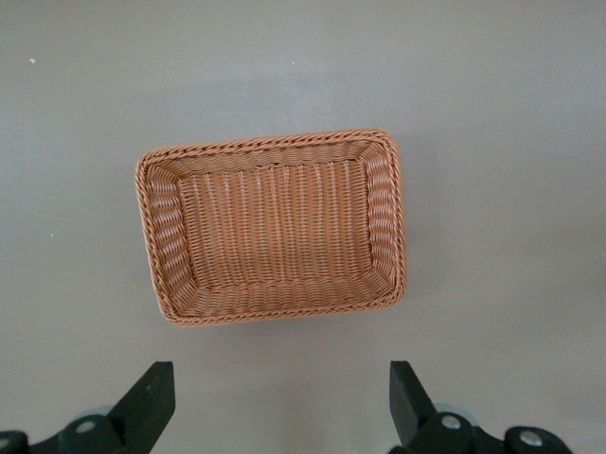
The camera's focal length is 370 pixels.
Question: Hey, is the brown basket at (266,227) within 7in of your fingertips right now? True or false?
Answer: False.

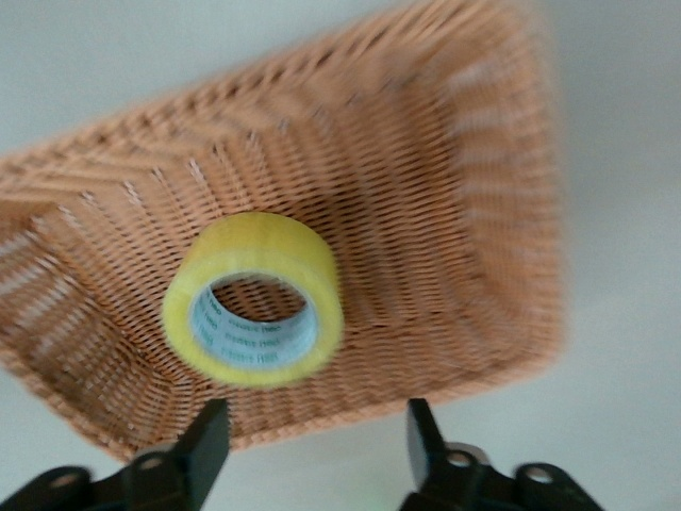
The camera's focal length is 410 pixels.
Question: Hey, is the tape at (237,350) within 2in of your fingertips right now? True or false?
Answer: False.

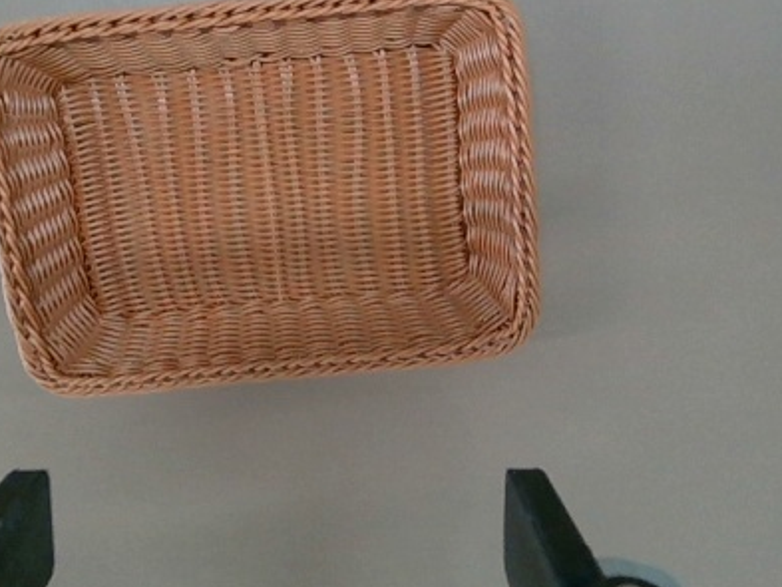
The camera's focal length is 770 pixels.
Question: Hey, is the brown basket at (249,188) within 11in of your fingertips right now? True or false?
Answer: False.

